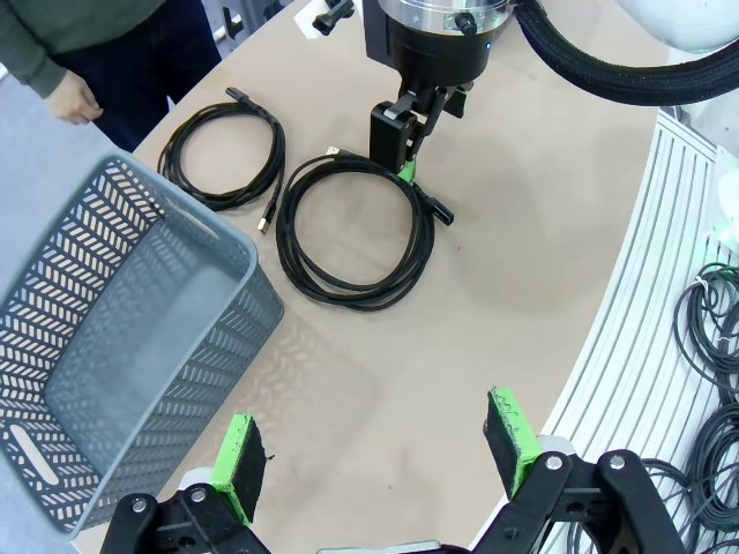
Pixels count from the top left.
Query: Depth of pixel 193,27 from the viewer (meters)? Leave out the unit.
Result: 0.752
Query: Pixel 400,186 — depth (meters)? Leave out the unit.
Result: 0.443
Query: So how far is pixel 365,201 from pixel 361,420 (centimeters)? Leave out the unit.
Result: 22.7
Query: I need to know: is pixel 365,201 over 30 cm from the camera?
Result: yes
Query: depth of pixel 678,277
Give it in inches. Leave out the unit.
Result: 21.3
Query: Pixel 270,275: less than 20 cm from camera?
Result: no
